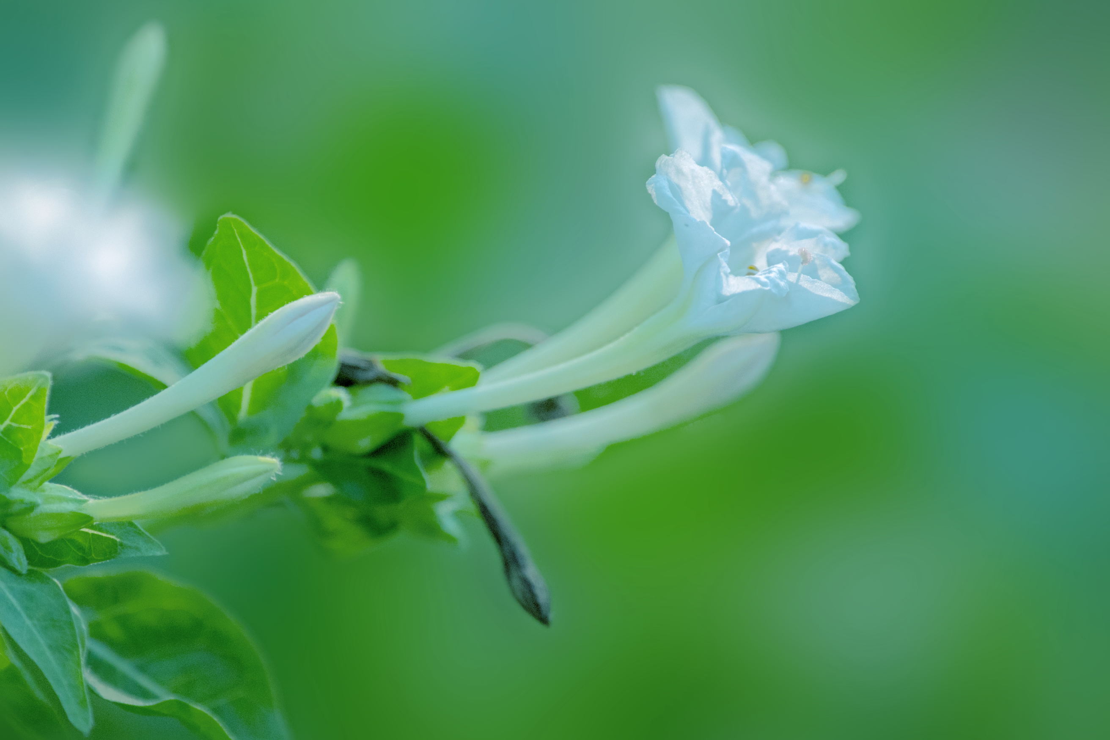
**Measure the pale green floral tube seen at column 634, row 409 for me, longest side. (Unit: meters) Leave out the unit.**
0.037

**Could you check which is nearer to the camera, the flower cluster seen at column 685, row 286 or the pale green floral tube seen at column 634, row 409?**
flower cluster

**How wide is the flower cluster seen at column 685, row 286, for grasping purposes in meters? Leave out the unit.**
0.023

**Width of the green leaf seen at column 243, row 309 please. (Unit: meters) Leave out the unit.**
0.014

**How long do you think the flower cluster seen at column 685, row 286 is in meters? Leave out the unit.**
0.045

